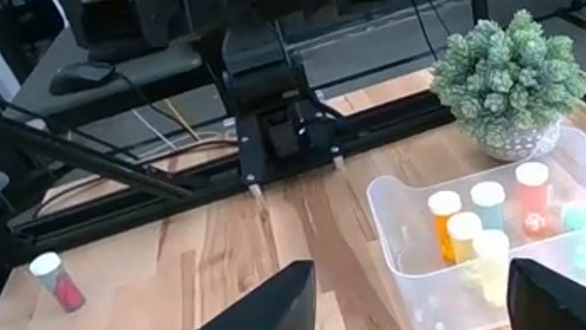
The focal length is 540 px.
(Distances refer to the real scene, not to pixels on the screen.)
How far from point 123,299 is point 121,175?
0.502 feet

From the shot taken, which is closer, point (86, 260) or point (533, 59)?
point (533, 59)

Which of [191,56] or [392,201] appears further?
[191,56]

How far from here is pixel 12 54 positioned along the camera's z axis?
330.0 cm

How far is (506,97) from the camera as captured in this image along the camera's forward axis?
0.50 m

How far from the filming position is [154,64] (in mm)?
1023

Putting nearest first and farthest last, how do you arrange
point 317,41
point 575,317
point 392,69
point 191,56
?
point 575,317 < point 191,56 < point 392,69 < point 317,41

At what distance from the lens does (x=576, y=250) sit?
1.169 feet

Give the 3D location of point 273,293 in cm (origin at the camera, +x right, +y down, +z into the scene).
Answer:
(-0.3, 2.1, 8.8)

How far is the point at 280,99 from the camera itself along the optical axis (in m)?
0.66

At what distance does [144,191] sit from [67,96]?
0.40 metres

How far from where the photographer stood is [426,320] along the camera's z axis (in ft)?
1.26

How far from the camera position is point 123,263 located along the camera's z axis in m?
0.62

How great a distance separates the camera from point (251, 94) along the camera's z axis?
623mm

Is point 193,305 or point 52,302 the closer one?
point 193,305

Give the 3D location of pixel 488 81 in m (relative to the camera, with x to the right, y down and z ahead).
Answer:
(0.187, -0.081, 0.504)

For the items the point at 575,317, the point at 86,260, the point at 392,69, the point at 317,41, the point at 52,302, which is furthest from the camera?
the point at 317,41

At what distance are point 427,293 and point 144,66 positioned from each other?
2.613 ft

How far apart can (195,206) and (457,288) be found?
0.39 meters

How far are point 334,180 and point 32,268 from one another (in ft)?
1.05

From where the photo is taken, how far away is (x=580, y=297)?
0.258 feet

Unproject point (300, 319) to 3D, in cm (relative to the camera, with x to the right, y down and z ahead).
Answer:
(0.1, 2.5, 8.8)

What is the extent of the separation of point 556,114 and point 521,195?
10.8cm
